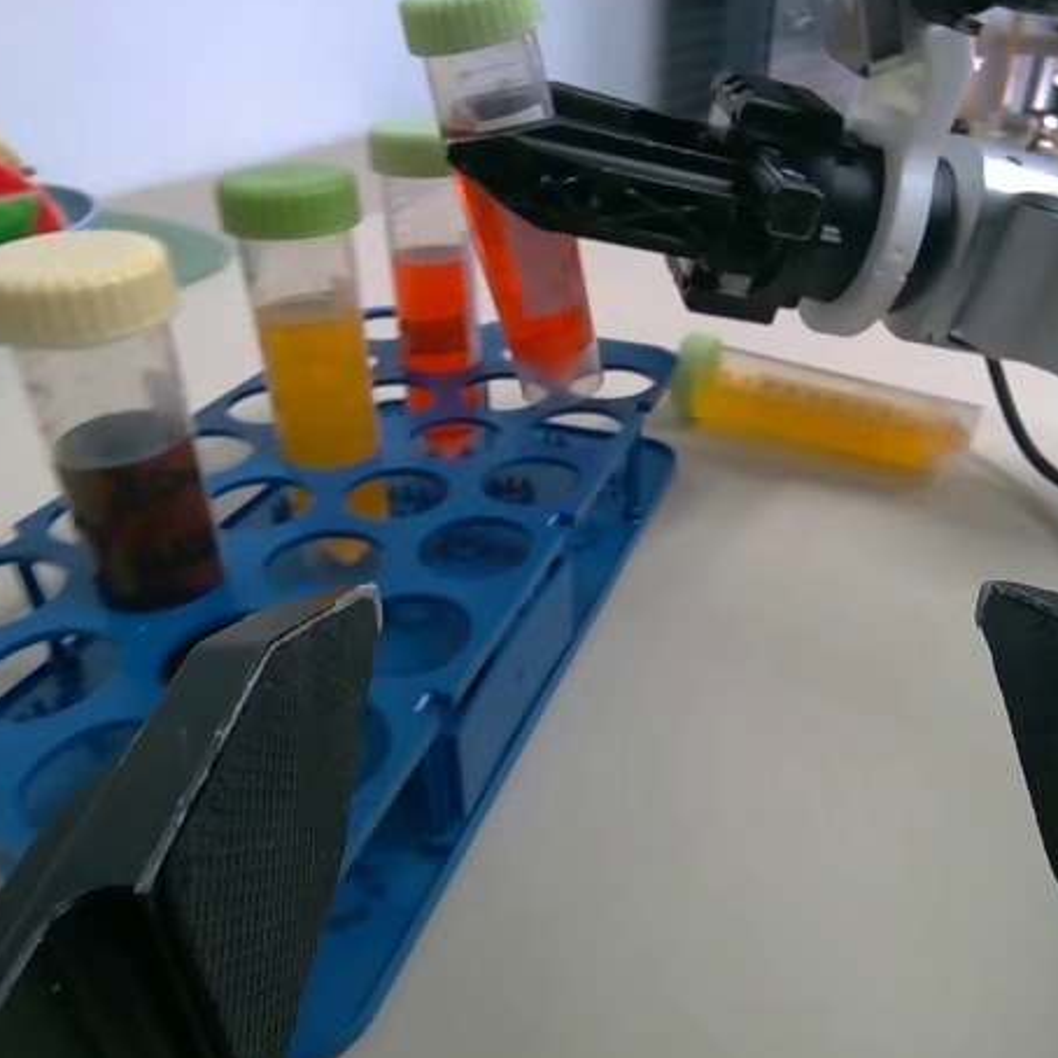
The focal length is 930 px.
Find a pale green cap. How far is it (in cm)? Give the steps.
Location: (273, 201)
Endpoints: (217, 201), (357, 201)
Apparent span = 357 - 217 = 140 px
Real span ≈ 3.3 cm
Distance = focal length · real span / apparent span = 930 · 3.3 / 140 = 21.9 cm
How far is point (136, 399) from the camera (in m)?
0.177
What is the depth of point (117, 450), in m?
0.180
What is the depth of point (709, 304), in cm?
27.8
